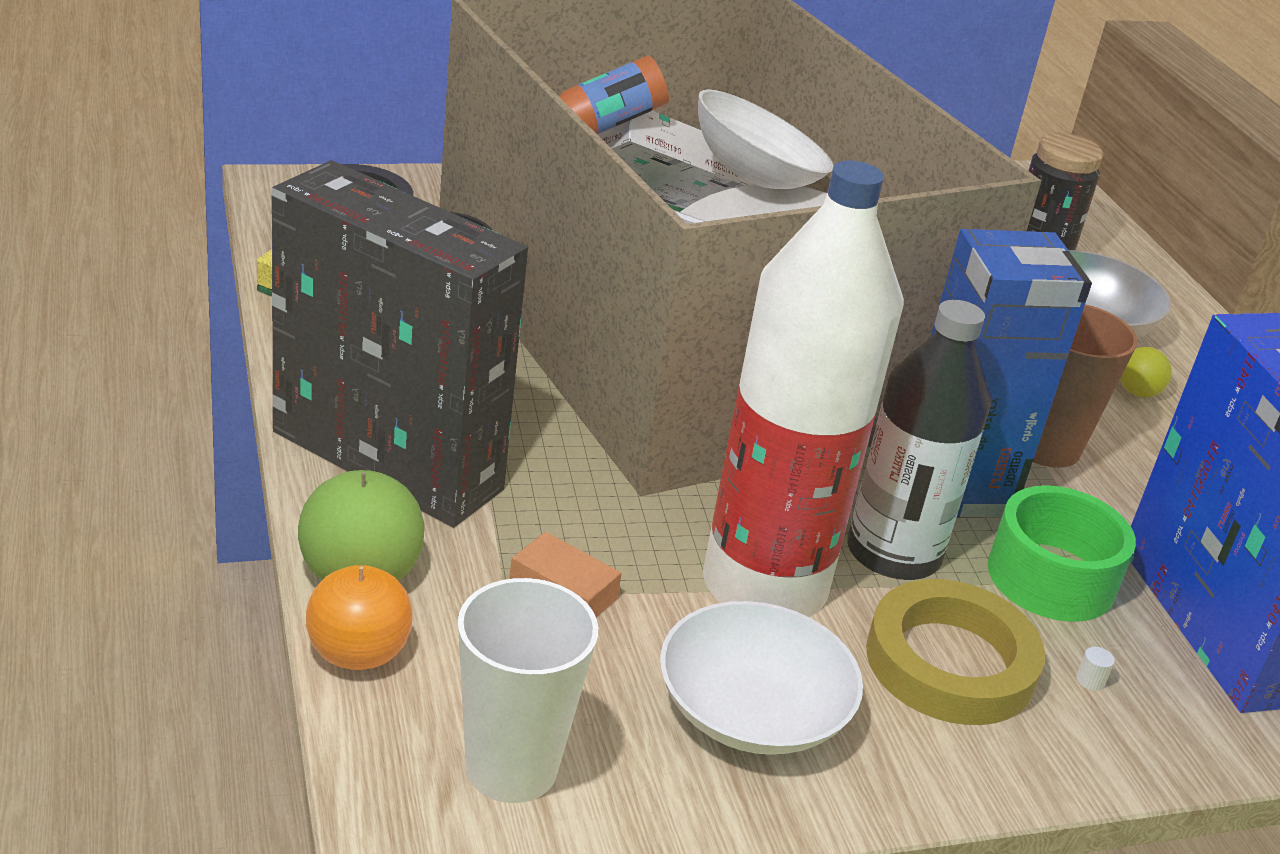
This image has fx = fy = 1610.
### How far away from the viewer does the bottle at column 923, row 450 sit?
106.3 cm

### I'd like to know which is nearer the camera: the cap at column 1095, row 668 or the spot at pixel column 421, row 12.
the cap at column 1095, row 668

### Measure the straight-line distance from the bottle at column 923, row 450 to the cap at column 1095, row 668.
18.0 cm

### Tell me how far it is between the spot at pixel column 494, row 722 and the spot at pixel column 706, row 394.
34.5 cm

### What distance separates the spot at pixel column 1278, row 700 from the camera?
105.8 cm

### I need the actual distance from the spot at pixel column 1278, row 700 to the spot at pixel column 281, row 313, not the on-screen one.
71.7 cm

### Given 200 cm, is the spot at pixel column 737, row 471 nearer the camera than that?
yes

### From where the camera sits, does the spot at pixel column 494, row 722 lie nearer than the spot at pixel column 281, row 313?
yes

